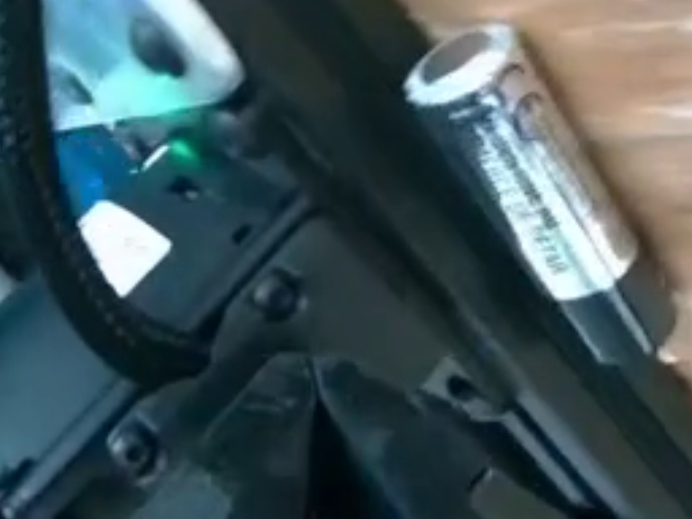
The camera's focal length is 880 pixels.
Guess how far the surface at [585, 496] is from the lens. Give it in cm. No need to be exact. Format: JSON
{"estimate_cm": 14}
The surface at [477, 193]: less than 30 cm from camera? Format: JSON
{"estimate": true}
What's the camera's distance to the surface at [152, 190]? Give it in cm. No need to be exact. Format: JSON
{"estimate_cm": 13}
Along the viewing direction, how far away is the surface at [466, 301]? Give it in cm. No need to be exact. Format: JSON
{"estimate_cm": 12}
Range to the surface at [241, 363]? Give it in cm. No need to be exact. Format: JSON
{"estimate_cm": 11}
